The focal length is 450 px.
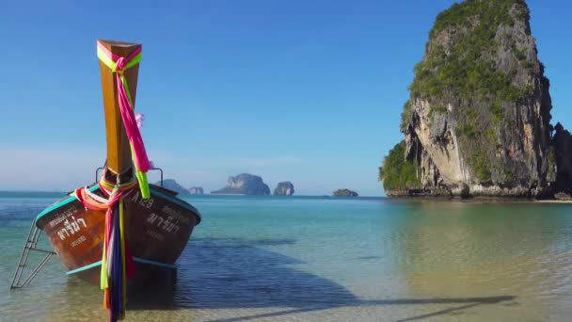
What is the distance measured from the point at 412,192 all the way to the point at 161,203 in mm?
69962

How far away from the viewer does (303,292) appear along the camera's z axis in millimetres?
7555

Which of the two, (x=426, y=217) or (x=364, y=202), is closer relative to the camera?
(x=426, y=217)

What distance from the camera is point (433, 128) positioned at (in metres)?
56.4

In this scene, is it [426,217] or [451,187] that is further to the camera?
[451,187]

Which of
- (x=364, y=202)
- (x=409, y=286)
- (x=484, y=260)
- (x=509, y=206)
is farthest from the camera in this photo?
(x=364, y=202)

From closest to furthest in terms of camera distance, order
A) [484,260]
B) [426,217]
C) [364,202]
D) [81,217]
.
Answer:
[81,217], [484,260], [426,217], [364,202]

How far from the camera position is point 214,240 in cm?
1542

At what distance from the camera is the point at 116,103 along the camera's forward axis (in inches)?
194

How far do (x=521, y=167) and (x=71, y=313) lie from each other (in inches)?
2124

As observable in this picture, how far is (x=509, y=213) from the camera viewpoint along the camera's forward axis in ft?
98.8

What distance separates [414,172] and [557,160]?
67.0 feet

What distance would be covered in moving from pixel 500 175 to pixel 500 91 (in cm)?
979

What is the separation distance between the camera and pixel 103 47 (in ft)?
15.8

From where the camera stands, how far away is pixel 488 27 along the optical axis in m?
58.9

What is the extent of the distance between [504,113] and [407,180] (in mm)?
24857

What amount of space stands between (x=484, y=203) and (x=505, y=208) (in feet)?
37.8

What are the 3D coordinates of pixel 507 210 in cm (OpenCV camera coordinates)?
(1679, 374, 3378)

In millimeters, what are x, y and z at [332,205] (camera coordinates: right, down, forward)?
(6299, 6044, 60281)

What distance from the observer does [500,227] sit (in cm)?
1942

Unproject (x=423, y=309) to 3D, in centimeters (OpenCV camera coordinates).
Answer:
(198, 213, 641)

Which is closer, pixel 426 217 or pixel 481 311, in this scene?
pixel 481 311

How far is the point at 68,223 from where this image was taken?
6.57 m
